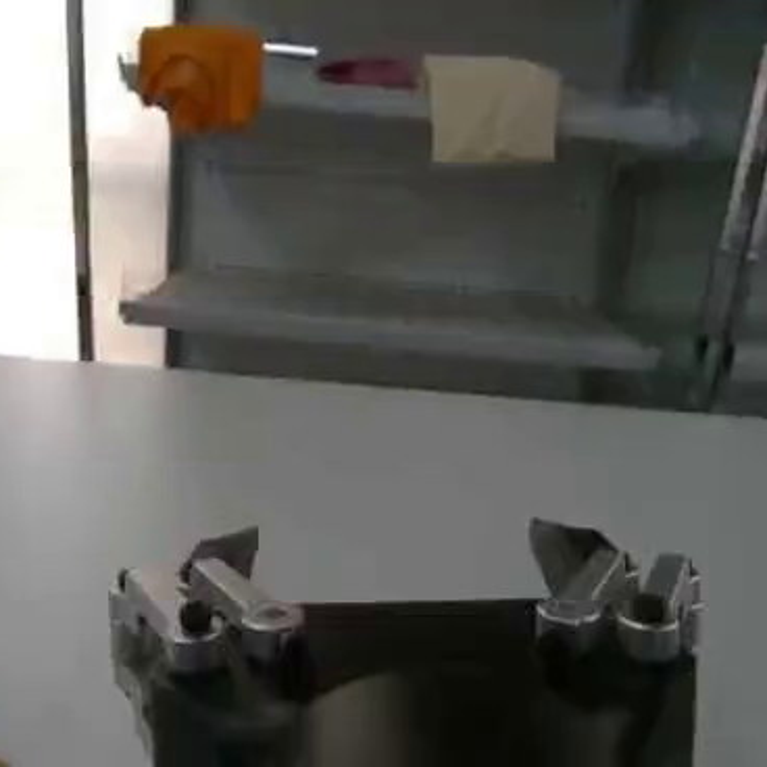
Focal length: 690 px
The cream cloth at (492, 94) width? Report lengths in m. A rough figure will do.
I'd say 0.20 m.

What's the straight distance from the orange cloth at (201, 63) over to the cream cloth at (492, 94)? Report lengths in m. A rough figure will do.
approx 0.44 m

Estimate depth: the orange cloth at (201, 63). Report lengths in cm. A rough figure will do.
102 cm.

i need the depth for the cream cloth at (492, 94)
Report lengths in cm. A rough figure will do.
It's roughly 105 cm from the lens.

